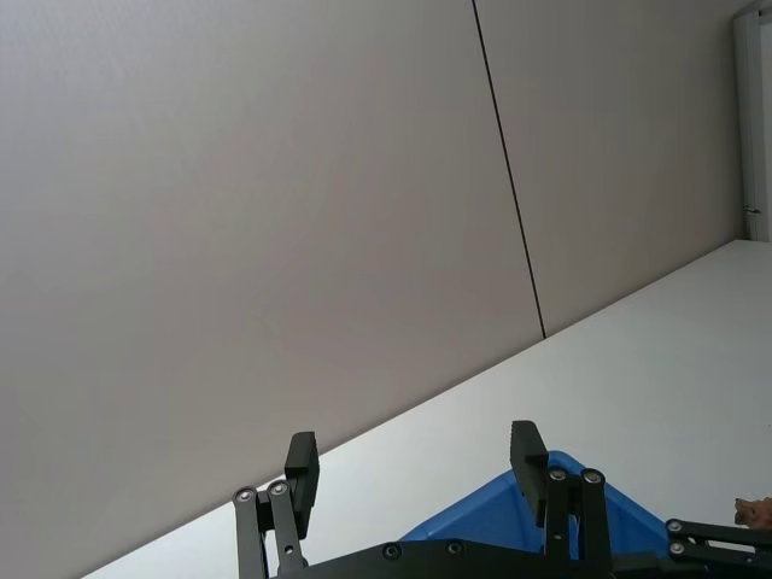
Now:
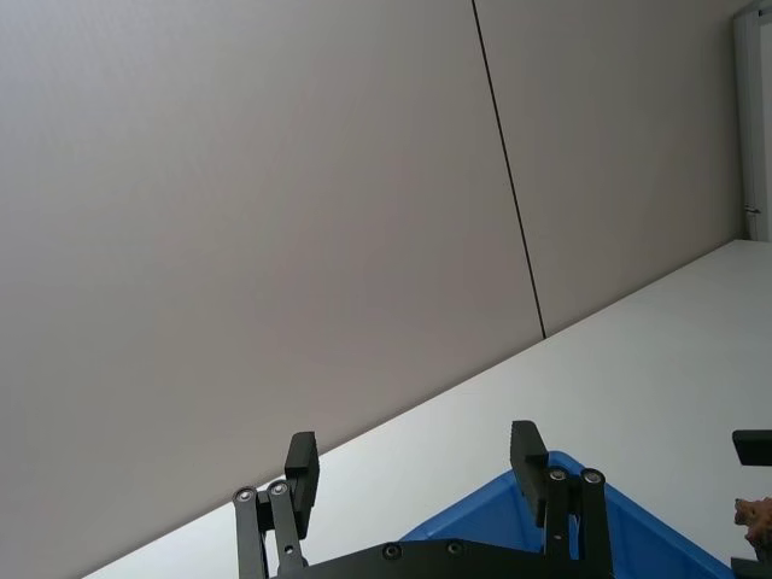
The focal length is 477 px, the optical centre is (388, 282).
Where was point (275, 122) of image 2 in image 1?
[276, 121]
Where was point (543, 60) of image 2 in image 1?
[543, 60]
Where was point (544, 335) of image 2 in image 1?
[544, 335]
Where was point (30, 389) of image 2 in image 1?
[30, 388]
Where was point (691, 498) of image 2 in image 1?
[692, 498]
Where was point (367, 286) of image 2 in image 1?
[367, 286]
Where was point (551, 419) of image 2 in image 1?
[552, 417]
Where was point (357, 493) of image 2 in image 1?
[357, 493]
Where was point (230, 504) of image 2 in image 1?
[230, 504]
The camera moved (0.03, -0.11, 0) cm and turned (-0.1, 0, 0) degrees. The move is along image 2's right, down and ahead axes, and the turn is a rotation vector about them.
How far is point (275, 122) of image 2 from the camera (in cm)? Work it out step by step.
Match in image 1: (276, 121)
Lens distortion: small
With the camera's turn undone = (276, 121) rotated by (0.1, 0, 0) degrees = (276, 120)
Shift in y = 120 - 122 = -2 px, too small to triangulate
Depth by eye ≈ 48.9 cm
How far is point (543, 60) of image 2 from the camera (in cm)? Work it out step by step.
Match in image 1: (543, 60)
Lens distortion: small
With the camera's turn undone = (543, 60) rotated by (0.1, 0, 0) degrees = (543, 59)
Shift in y = 59 - 60 = -1 px, too small to triangulate
Depth by eye ≈ 59.4 cm
